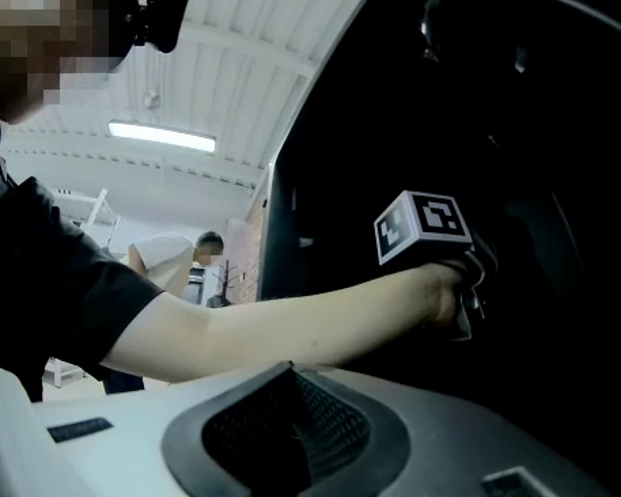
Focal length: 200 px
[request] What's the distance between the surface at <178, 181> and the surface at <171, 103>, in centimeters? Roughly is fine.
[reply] Roughly 114 cm.
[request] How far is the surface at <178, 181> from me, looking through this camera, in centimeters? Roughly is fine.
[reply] Around 251 cm.
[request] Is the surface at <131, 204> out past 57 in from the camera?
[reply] yes
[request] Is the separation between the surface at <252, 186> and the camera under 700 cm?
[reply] yes
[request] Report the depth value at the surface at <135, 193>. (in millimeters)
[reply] It's about 2248 mm away.
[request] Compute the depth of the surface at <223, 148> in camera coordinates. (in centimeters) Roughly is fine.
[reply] I'd estimate 230 cm.
